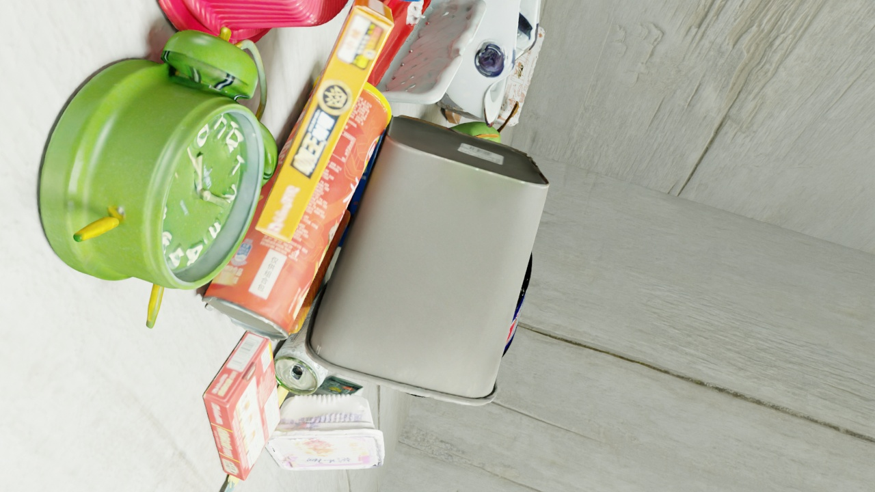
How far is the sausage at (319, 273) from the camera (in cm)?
68.0
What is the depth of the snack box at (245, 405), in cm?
59.7
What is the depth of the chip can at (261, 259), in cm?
50.4
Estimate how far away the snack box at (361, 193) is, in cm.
75.6
